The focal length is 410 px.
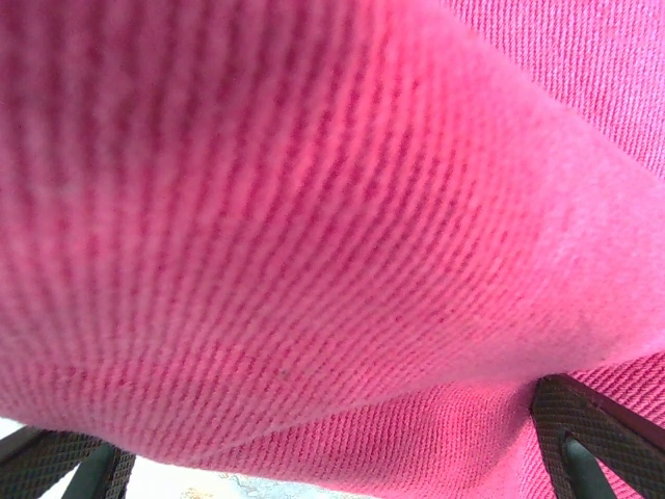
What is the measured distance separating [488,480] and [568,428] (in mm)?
29

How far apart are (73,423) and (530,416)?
97 mm

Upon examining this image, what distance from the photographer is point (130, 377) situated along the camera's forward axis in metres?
0.067

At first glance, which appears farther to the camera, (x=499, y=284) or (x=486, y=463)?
(x=486, y=463)

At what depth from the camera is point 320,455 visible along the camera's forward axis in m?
0.085

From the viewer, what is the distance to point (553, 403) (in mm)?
86

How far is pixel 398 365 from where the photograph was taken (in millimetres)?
77

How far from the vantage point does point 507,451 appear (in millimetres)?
100

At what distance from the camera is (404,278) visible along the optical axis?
0.066m

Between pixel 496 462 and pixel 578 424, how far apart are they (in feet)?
0.096

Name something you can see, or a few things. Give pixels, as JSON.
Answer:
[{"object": "long pants", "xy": [313, 208]}]

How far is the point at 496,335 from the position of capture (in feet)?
0.247

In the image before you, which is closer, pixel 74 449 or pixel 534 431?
pixel 74 449

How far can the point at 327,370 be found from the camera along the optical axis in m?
0.074

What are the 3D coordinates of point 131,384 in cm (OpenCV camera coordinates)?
(-3.3, 2.2, 6.6)

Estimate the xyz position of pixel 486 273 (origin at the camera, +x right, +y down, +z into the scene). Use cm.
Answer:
(2.6, 0.3, 6.8)
